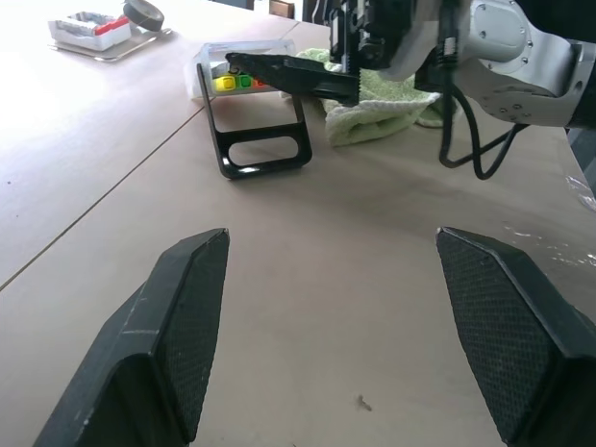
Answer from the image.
> What's nearer the camera in this picture, the point at (x=165, y=427) or the point at (x=77, y=106)?
the point at (x=165, y=427)
> What's nearer the camera in this picture, the point at (x=184, y=397) or the point at (x=134, y=171)?
the point at (x=184, y=397)
> What's nearer the camera in this picture, the point at (x=56, y=133) or the point at (x=475, y=254)?
the point at (x=475, y=254)
> How much distance separates the camera from the point at (x=593, y=54), in cm?
24.2 centimeters
